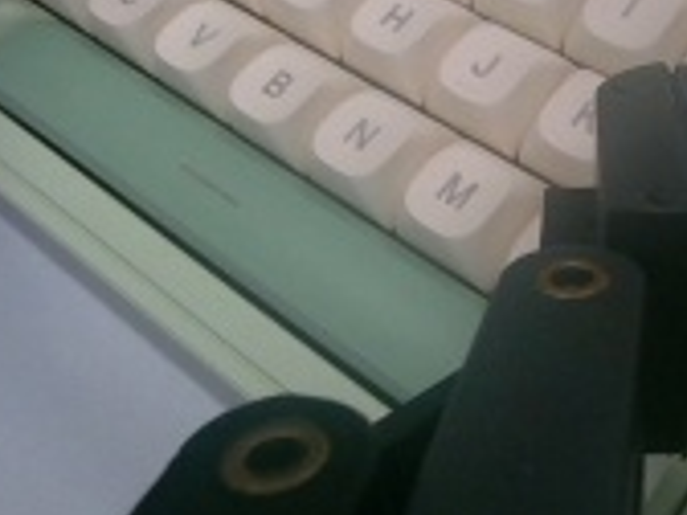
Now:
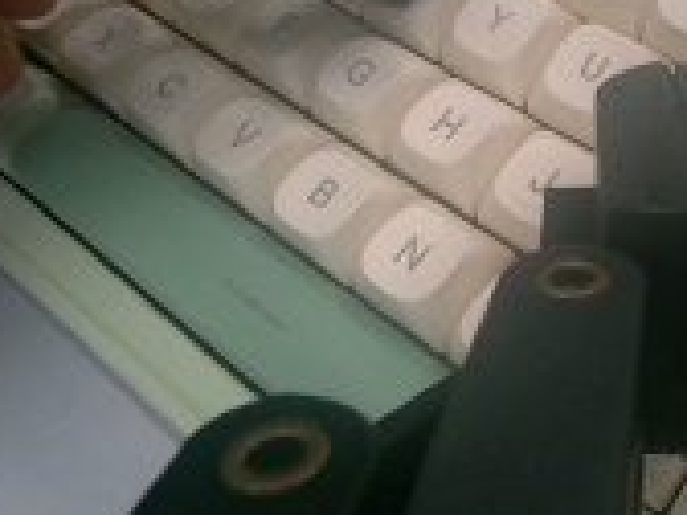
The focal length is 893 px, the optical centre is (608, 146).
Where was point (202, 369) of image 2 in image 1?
[161, 253]
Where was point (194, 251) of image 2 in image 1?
[153, 143]
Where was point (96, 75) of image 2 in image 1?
out of view
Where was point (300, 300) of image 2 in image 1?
[254, 181]
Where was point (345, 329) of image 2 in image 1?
[296, 206]
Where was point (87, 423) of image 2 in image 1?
[56, 323]
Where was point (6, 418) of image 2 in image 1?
out of view
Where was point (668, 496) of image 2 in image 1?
hidden
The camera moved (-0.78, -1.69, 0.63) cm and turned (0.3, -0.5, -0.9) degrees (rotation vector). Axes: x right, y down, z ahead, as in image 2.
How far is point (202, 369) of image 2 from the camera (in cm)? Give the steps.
In image 1: (161, 253)
Lens distortion: small
With the camera's turn undone = (161, 253) rotated by (-0.3, 0.5, 0.9) degrees = (169, 250)
Disparity in y = 250 − 369 = -119 px
Pixels from centre = 250 − 146 = 104 px
Depth = (focal length × move down − pixels from centre × move ahead) / disparity = (893 × (-1.69) − 104 × 0.63) / (-119) = (-1509.17 − 65.52) / (-119) = -1574.69 / (-119) = 13.2 cm
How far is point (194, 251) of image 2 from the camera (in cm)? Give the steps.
In image 1: (153, 143)
Lens distortion: small
With the camera's turn undone = (153, 143) rotated by (-0.3, 0.5, 0.9) degrees = (163, 141)
Disparity in y = 141 − 251 = -110 px
Pixels from centre = 141 − 146 = -5 px
Depth = (focal length × move down − pixels from centre × move ahead) / disparity = (893 × (-1.69) − (-5) × 0.63) / (-110) = (-1509.17 − (-3.15)) / (-110) = -1506.02 / (-110) = 13.7 cm
